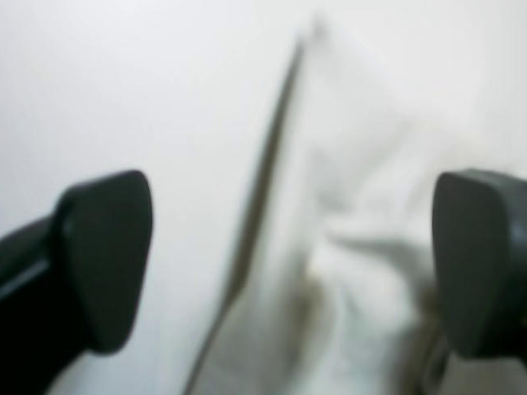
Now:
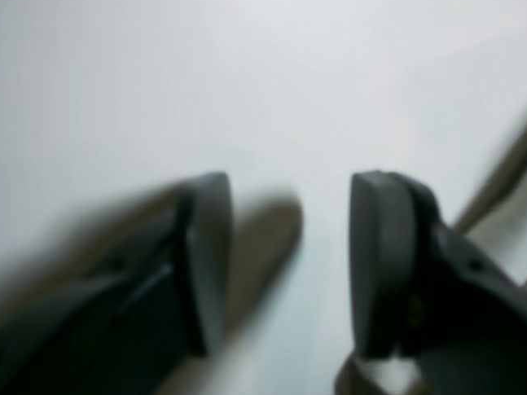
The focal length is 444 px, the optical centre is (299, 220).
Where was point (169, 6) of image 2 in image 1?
out of view
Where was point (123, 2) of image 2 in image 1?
out of view
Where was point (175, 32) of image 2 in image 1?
out of view
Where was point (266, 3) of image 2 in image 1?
out of view
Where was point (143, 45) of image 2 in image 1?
out of view
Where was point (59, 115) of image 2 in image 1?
out of view
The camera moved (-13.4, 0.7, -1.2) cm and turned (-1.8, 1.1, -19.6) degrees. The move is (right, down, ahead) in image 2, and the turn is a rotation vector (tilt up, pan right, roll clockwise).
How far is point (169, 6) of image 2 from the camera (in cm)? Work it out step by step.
In image 1: out of view, so can't triangulate
Estimated depth ≈ 9.9 cm
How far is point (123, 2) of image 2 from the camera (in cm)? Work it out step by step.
In image 1: out of view, so can't triangulate
Estimated depth ≈ 9.5 cm
